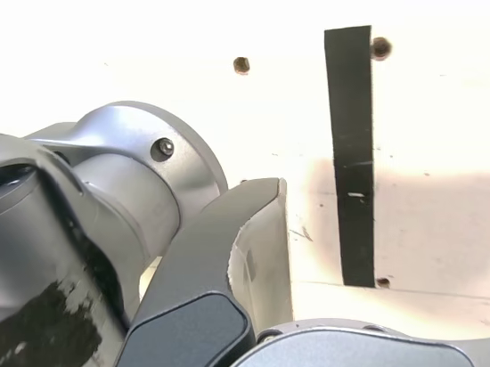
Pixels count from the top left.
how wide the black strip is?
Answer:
2.0 cm
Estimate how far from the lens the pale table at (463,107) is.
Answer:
15.1 cm
